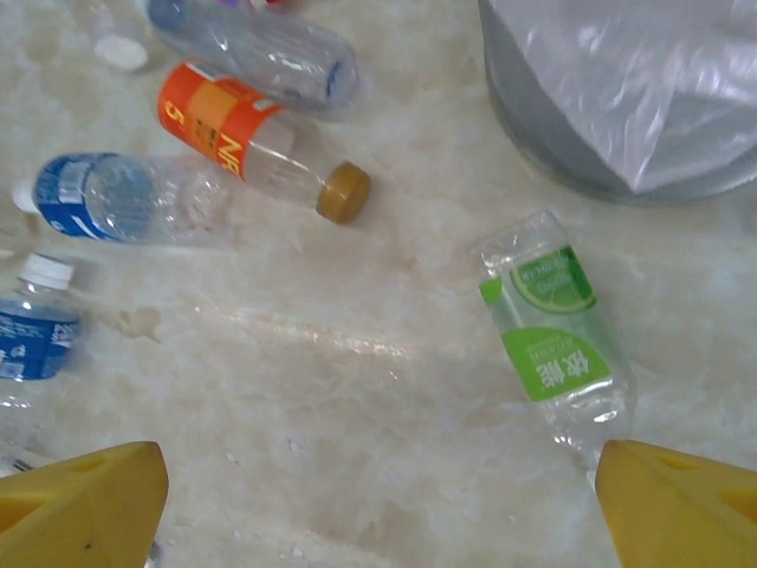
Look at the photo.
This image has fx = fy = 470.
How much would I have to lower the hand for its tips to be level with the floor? I'd estimate 8.9 in.
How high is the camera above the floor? The camera is at 12.6 in.
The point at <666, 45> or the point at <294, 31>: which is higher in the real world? The point at <666, 45> is higher.
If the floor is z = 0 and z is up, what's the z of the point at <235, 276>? It's 0.0 in up.
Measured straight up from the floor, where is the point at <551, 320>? It's 2.2 in up.
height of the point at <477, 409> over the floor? It's 0.0 in up.
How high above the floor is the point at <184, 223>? Its height is 0.9 in.
